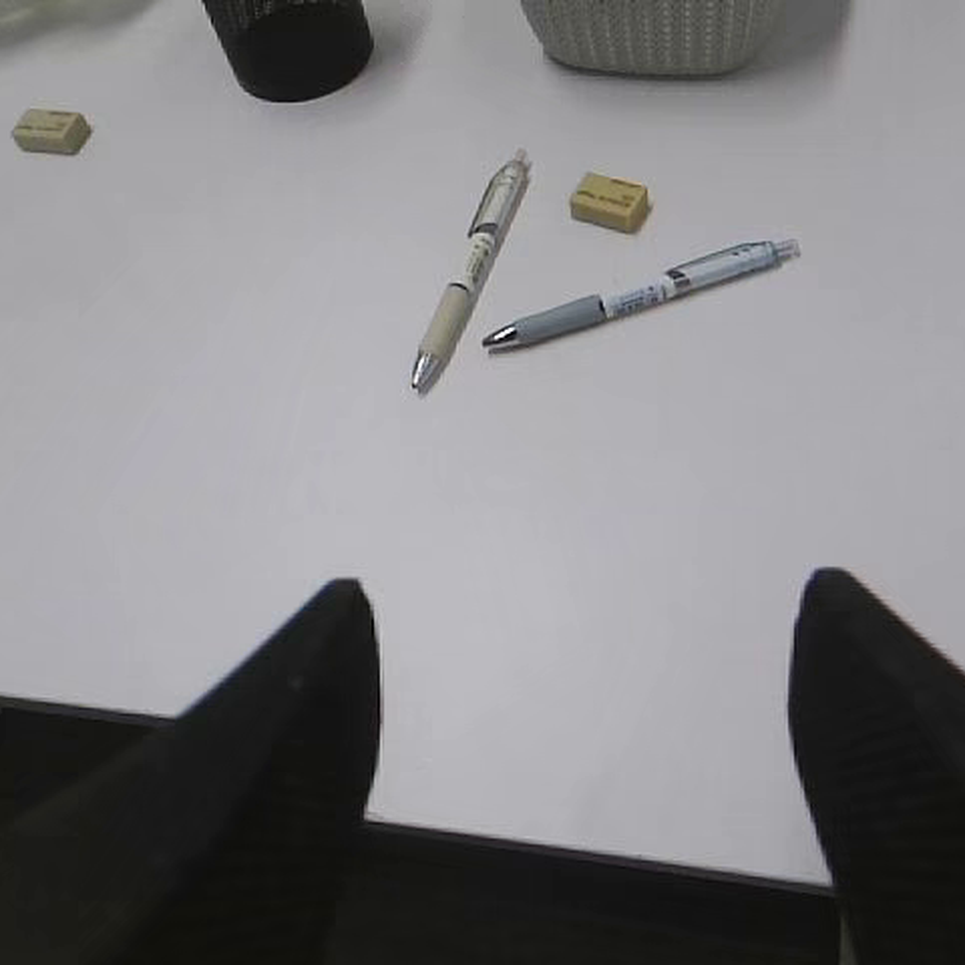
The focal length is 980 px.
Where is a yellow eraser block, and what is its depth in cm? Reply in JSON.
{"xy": [608, 202], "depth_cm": 44.9}
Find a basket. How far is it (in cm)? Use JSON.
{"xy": [666, 39], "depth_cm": 48.1}
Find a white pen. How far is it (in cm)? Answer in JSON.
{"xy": [505, 189], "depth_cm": 46.5}
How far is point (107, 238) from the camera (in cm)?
48.2
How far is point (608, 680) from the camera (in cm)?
33.6
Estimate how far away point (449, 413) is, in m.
0.41
